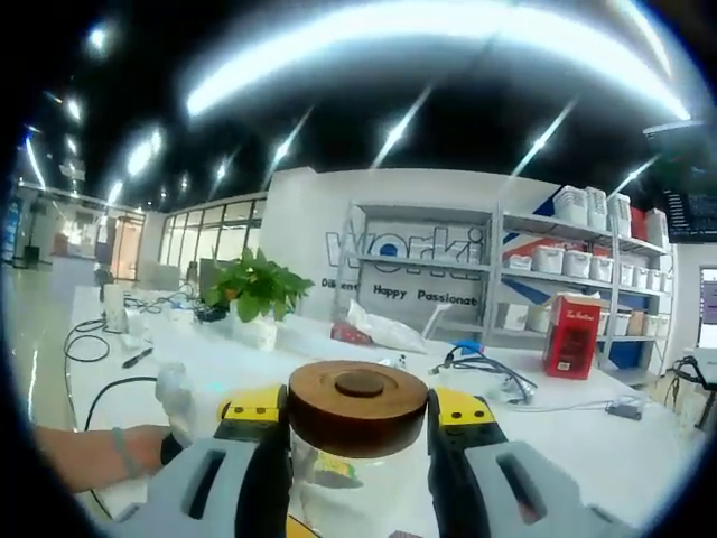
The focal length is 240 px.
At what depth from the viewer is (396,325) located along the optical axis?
0.918m

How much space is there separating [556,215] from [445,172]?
1.586 m

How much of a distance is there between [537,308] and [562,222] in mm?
958

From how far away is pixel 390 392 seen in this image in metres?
0.101

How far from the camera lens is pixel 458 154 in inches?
110.29

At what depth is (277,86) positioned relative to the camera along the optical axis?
1.825 metres

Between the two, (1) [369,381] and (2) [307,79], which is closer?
(1) [369,381]

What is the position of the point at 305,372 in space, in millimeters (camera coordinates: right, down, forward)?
(-31, 49, 111)

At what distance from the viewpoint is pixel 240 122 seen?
2.397 m

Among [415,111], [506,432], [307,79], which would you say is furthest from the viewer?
[415,111]

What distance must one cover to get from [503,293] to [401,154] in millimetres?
2298

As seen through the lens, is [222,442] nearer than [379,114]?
Yes

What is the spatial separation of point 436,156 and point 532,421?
3.322 metres

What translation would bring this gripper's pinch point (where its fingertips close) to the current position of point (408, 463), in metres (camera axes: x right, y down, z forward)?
(0.044, 0.196, 0.113)

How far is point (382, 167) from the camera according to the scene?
123.82 inches

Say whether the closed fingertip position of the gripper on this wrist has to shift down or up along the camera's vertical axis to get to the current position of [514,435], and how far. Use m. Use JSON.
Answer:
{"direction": "down", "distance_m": 0.221}

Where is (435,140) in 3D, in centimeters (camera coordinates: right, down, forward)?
(90.3, -175.7, 269.2)

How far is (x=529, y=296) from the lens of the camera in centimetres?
234.8

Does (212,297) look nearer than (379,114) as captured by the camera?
Yes

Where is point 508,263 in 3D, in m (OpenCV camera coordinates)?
(1.311, -0.098, 1.936)

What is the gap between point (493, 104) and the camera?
1.774m

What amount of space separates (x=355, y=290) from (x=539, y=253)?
2134 millimetres

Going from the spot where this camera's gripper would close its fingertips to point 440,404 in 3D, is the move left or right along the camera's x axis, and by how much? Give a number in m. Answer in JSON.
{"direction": "right", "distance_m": 0.020}

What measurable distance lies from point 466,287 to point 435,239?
0.688 meters

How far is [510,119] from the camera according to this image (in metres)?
1.888

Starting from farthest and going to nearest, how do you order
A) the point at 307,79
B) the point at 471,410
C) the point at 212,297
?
the point at 307,79, the point at 212,297, the point at 471,410

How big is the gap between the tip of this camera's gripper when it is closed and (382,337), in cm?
75.8
